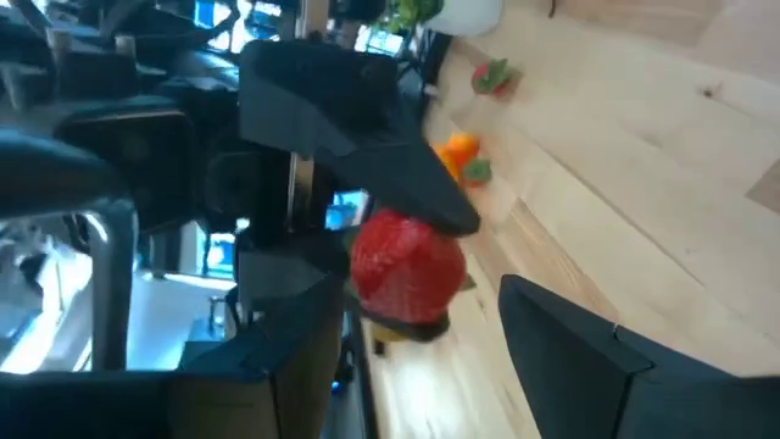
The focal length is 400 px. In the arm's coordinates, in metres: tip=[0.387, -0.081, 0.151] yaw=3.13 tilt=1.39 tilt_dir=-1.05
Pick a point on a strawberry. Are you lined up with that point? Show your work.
Strawberry: pixel (408, 268)
Where the gripper would land if lowered straight down: (429, 292)
Gap right in the image ≈ 0.008 m (measured in the arm's xy plane; from this camera angle, the point appears left of the landing spot)
Gap up in the image ≈ 0.002 m
Image right, in the arm's axes = (cos(yaw), sin(yaw)) = (cos(3.13), sin(3.13)) = (-1.000, 0.012)
Image up, in the arm's axes = (-sin(yaw), cos(yaw)) = (-0.012, -1.000)
Move = gap right * image right + gap up * image up = 0.008 * (-1.000, 0.012) + 0.002 * (-0.012, -1.000) = (-0.008, -0.002) m
Goal = tip + move = (0.387, -0.081) + (-0.008, -0.002) = (0.379, -0.083) m
Distance to move = sqrt((-0.008)^2 + (-0.002)^2) = 0.008 m
Lined up (within 0.02 m)? 0.008 < 0.02, so yes
